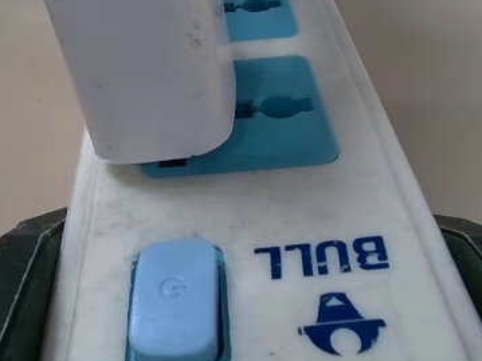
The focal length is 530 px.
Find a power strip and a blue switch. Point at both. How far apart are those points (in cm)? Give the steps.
Power strip: pixel (287, 189), depth ≈ 7.8 cm
Blue switch: pixel (173, 305), depth ≈ 6.6 cm
Difference across the image ≈ 2.2 cm
Depth difference = 7.8 - 6.6 = 1.2 cm
Total distance = sqrt(difference across the image^2 + depth difference^2) = sqrt(2.2^2 + 1.2^2) = 2.5 cm
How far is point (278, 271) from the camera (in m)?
0.071
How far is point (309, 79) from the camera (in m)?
0.098
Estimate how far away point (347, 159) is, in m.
0.083
